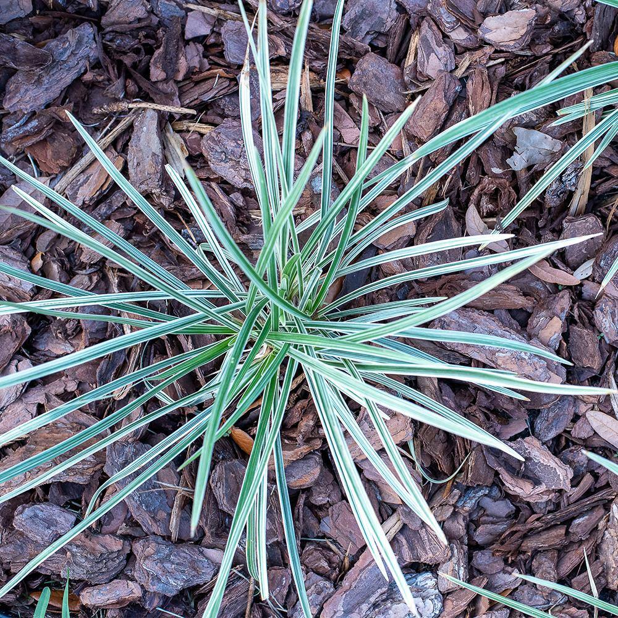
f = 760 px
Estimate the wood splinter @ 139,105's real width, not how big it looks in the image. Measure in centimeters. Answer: 0.5 cm
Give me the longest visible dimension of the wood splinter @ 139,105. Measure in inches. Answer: 2.9 in
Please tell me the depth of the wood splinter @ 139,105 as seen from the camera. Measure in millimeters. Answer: 547 mm
